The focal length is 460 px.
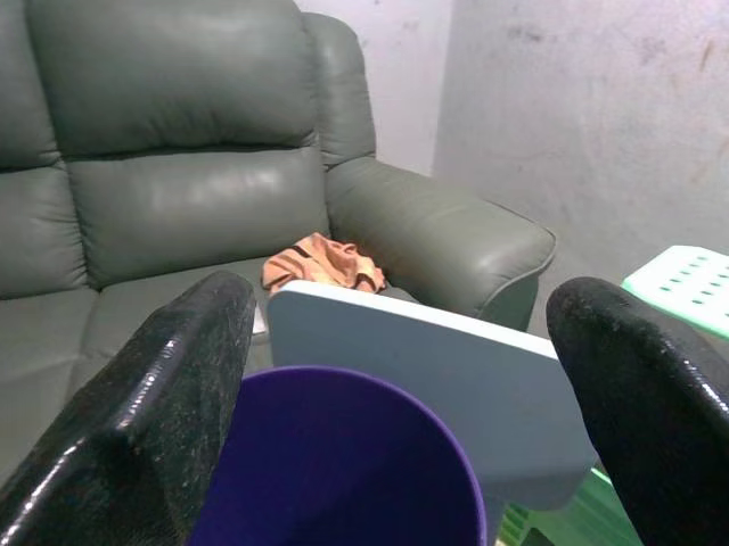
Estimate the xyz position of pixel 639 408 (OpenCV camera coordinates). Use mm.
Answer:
(43, 22, 70)

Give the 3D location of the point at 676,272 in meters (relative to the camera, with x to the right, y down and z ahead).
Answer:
(0.468, 0.009, 0.685)

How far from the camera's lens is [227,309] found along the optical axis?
0.083 m

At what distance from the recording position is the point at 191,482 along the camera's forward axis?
0.068 metres

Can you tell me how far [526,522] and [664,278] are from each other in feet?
1.754

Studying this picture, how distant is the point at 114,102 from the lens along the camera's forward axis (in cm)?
88.6

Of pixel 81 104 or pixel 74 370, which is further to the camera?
pixel 81 104

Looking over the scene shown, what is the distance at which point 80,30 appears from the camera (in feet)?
2.811

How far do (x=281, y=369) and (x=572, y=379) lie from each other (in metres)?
0.391

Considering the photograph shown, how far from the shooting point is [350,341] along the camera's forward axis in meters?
0.495

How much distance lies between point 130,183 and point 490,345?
31.74 inches

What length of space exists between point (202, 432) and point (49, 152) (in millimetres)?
1044

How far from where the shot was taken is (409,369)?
476mm

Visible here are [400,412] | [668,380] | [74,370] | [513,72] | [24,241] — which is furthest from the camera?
[513,72]

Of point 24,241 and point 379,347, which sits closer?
point 379,347

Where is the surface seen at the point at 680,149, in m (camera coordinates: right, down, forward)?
(0.601, -0.221, 0.868)

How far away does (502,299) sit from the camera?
2.602 feet

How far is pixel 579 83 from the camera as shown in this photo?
3.402 feet

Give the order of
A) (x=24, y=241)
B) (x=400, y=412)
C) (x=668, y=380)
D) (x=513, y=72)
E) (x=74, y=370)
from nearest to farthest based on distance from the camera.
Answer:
1. (x=668, y=380)
2. (x=400, y=412)
3. (x=74, y=370)
4. (x=24, y=241)
5. (x=513, y=72)

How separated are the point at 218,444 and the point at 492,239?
792mm

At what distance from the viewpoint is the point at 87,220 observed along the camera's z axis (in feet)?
3.000

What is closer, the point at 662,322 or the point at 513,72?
the point at 662,322

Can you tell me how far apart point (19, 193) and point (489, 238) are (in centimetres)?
88.5
